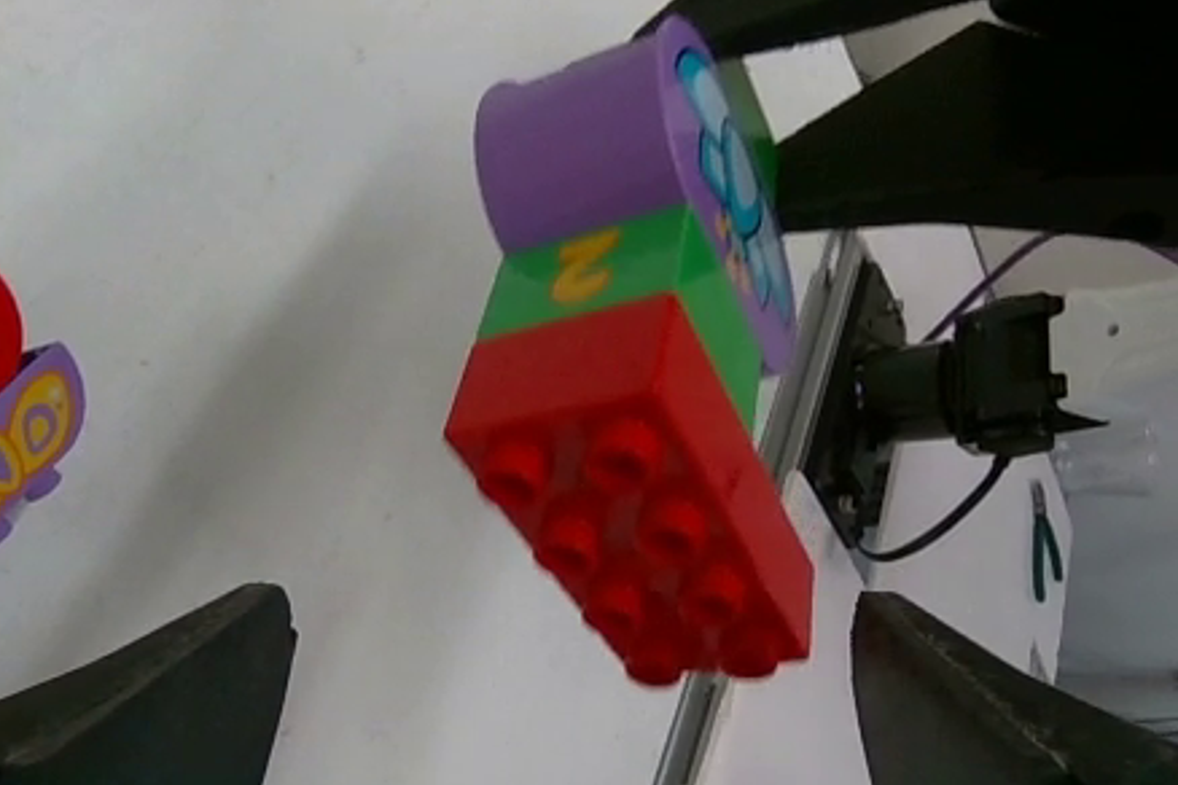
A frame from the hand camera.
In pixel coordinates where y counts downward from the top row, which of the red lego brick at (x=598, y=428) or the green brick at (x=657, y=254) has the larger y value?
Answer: the red lego brick
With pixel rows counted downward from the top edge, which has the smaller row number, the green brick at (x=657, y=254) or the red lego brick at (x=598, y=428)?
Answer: the green brick
